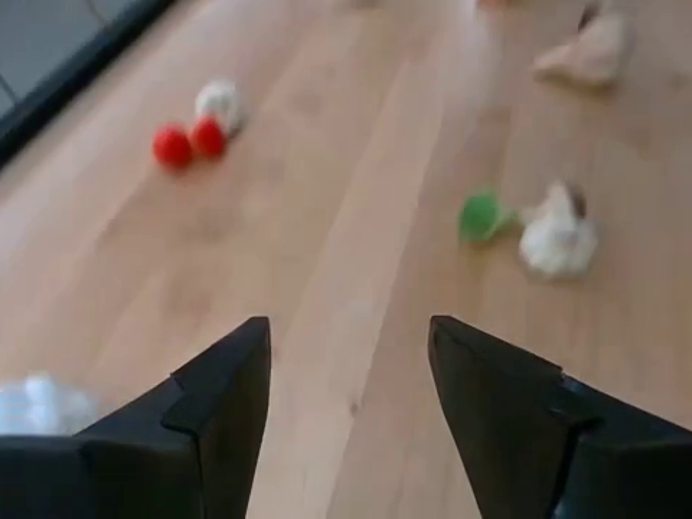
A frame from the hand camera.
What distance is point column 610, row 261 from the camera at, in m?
It's 0.278 meters away.
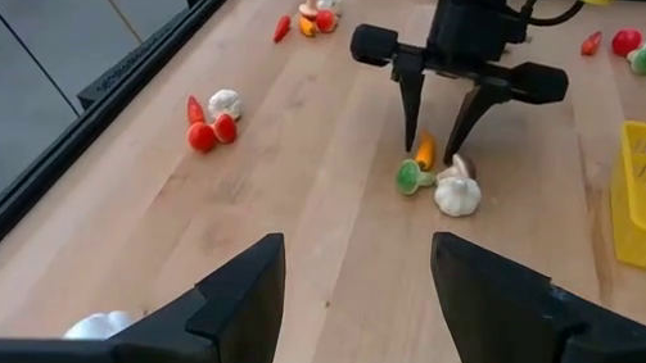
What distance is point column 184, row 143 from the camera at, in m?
It's 0.442 meters away.
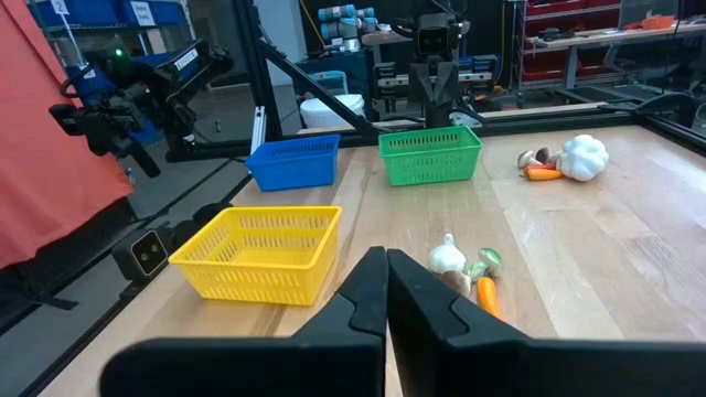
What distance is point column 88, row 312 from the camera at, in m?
It's 1.715 meters away.
